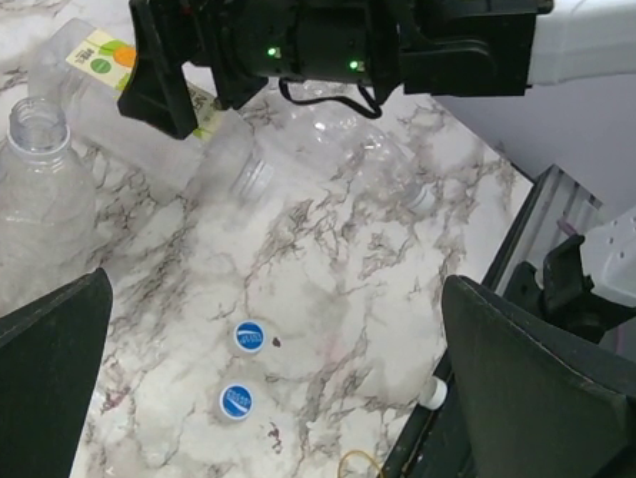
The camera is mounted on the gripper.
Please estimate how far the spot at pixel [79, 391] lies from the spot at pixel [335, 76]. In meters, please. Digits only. 0.278
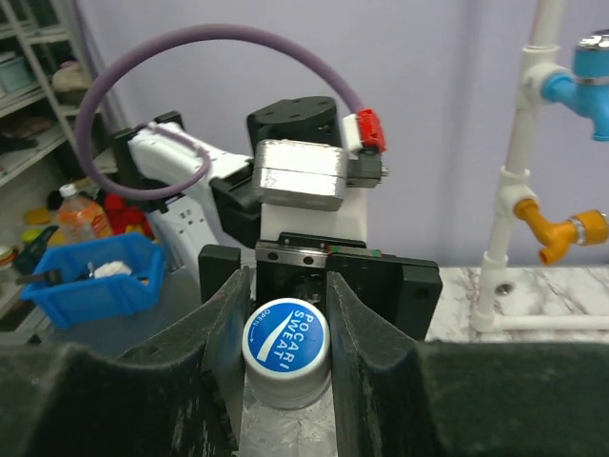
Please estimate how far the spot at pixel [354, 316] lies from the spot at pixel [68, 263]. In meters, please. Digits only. 0.923
